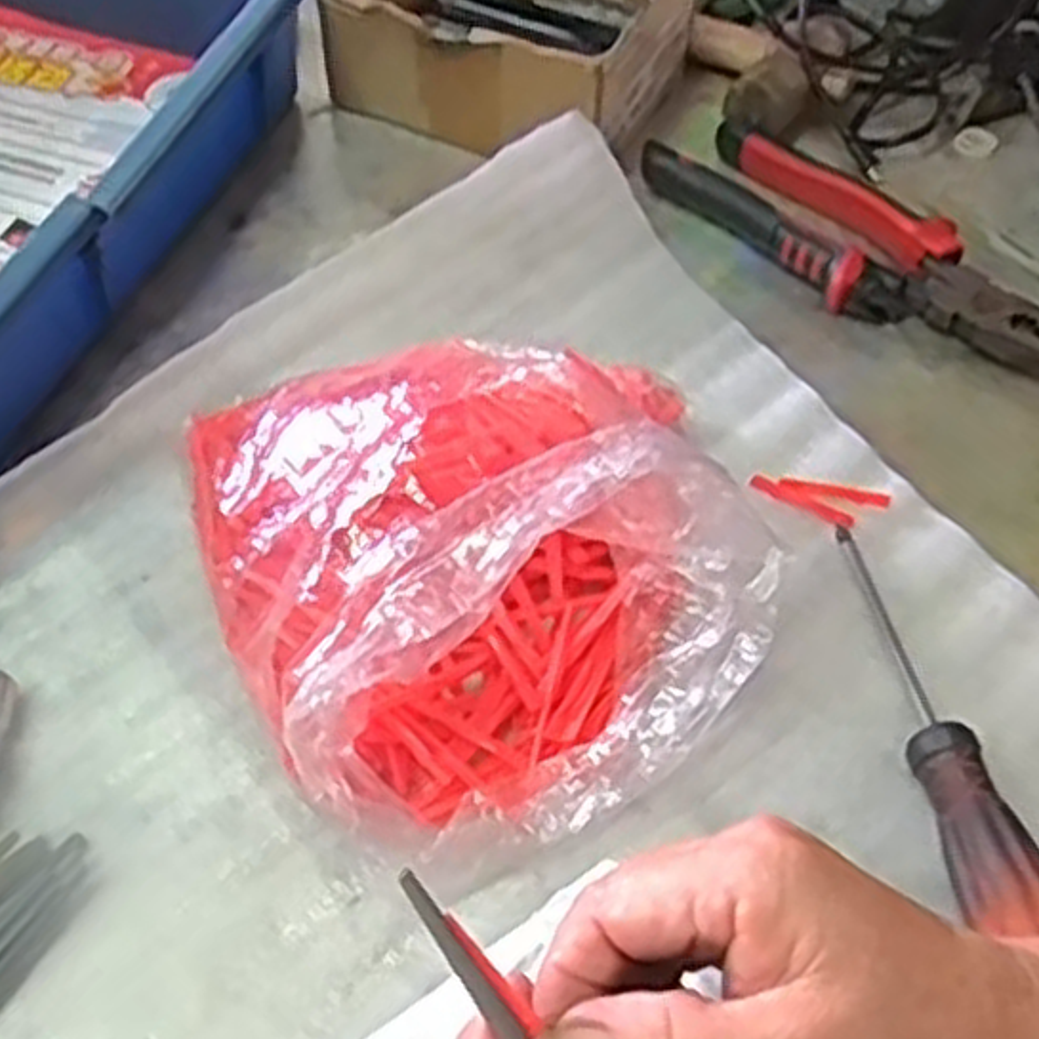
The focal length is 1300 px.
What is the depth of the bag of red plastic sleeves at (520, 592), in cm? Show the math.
Edges: (203, 566), (781, 566)
Real size ~ 20.2 cm
Apparent size = 781 - 203 = 578 px
Distance from the camera = focal length * real size / apparent size = 1300 * 20.2 / 578 = 45.4 cm
